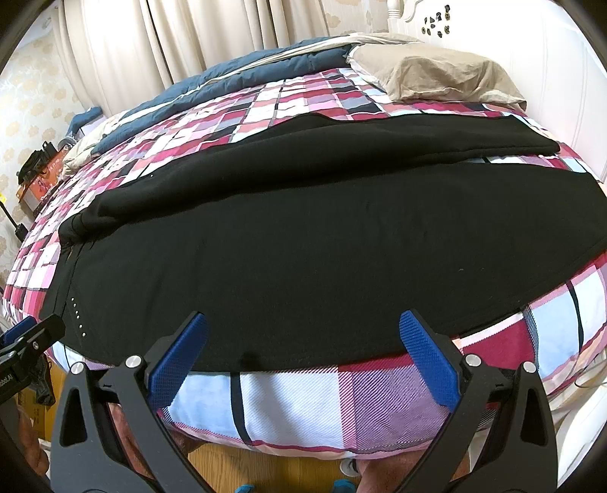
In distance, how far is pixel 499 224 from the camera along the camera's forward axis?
142 millimetres

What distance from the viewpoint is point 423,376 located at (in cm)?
7.7

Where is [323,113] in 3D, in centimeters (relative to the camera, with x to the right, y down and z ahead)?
(3.6, -23.8, 37.5)

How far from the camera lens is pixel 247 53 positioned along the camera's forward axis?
1.133 meters

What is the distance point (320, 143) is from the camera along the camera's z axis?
20.7 cm

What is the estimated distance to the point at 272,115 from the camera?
1.387 feet

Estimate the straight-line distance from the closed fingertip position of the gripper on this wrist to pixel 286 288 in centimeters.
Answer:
2.6

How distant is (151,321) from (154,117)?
3.053 feet

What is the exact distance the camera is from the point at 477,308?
112 millimetres

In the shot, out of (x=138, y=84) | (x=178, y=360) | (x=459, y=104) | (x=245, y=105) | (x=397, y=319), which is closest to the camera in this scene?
(x=178, y=360)

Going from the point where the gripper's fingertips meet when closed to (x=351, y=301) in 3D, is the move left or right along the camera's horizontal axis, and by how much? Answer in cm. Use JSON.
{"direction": "right", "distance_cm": 2.8}

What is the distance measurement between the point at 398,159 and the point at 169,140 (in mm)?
536

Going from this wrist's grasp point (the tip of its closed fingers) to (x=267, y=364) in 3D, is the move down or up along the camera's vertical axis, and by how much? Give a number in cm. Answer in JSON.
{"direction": "down", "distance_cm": 3.4}

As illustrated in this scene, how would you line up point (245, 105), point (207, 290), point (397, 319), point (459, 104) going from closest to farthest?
point (397, 319) < point (207, 290) < point (459, 104) < point (245, 105)

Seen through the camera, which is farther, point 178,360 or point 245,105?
point 245,105

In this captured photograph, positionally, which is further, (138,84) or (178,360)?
(138,84)

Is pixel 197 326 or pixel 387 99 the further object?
pixel 387 99

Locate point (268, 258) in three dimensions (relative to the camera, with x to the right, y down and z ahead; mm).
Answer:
(-26, 9, 168)

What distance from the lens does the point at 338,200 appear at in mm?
192

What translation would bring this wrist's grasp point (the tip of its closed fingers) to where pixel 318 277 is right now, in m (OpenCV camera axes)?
(0.008, -0.015, 0.022)

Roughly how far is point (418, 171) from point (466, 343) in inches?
6.34

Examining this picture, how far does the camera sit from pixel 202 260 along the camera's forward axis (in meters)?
0.178

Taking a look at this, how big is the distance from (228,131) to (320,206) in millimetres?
319

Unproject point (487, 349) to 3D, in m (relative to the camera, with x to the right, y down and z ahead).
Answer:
(0.111, 0.063, 0.098)

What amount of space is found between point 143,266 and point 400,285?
0.222 m

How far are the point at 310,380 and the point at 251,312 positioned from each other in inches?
2.26

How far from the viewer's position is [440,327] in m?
0.113
